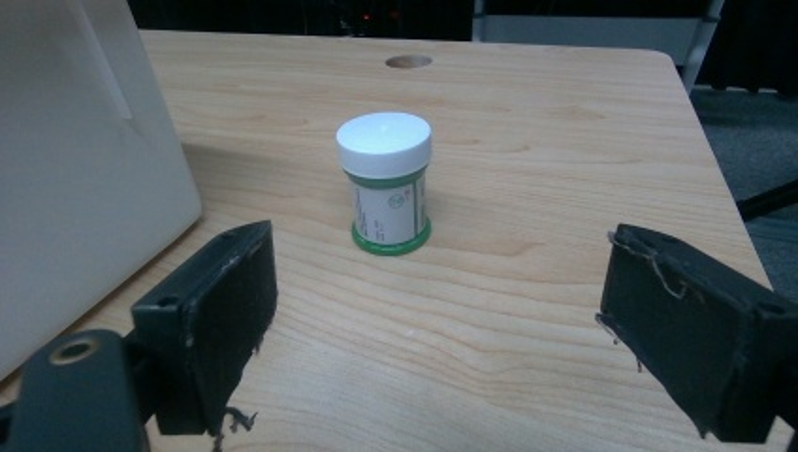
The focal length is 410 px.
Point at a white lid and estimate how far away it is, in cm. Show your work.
Pixel: (383, 138)
Opposite edges: (339, 145), (430, 145)
Apparent size = 430 - 339 = 91 px
Actual size ≈ 3.7 cm
Depth = focal length × actual size / apparent size = 410 × 3.7 / 91 = 16.7 cm
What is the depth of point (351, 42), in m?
0.509
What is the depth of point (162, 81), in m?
0.419
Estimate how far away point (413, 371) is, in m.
0.145
